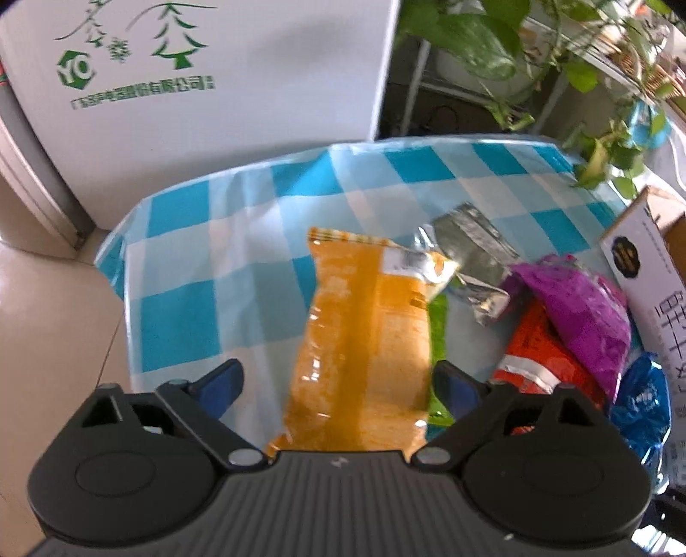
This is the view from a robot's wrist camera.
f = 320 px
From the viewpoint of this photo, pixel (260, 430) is 15.5 centimetres away.
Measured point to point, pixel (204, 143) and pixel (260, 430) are 29.9 centimetres apart.
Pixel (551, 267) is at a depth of 18.0 centimetres.
